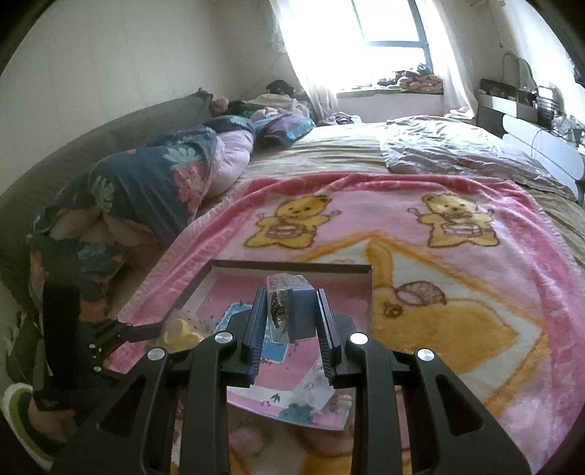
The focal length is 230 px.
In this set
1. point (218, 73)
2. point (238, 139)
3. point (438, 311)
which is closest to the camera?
point (438, 311)

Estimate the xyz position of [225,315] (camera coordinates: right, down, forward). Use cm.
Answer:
(-10.6, 12.3, 34.3)

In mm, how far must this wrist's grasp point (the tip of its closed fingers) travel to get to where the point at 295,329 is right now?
21

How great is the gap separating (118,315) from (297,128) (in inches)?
52.51

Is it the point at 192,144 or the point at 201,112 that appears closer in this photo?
the point at 192,144

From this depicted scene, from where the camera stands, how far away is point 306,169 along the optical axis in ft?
2.718

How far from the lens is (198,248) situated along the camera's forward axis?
533 mm

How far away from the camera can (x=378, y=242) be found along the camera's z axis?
0.393m

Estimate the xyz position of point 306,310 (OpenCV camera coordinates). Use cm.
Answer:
(0.8, 3.6, 11.1)

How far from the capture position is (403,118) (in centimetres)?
126.4

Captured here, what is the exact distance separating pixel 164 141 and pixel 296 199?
1.943 feet

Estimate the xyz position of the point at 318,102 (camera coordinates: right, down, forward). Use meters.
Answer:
(0.327, -1.577, 2.201)

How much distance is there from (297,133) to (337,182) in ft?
2.753

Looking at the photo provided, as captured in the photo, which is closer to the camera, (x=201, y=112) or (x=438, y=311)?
(x=438, y=311)

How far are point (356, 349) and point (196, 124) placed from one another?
1.997 m

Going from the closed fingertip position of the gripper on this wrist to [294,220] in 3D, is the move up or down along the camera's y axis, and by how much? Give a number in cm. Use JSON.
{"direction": "up", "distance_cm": 8.2}

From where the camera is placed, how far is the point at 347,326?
87 millimetres

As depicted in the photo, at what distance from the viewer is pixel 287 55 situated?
6.530 ft

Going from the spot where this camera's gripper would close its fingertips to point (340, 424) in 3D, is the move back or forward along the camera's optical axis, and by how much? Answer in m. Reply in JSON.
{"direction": "forward", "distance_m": 0.042}

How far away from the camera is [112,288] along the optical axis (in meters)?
0.482

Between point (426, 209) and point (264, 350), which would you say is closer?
point (264, 350)

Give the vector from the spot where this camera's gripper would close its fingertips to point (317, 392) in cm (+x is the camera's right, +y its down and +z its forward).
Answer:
(2.9, 12.9, 7.1)

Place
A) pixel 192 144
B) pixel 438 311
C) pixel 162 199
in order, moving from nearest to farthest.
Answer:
1. pixel 438 311
2. pixel 162 199
3. pixel 192 144

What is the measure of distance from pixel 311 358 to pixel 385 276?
172 millimetres

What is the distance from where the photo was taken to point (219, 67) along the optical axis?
6.452ft

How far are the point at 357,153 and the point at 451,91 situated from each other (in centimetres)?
213.9

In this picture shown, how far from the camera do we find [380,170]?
2.162ft
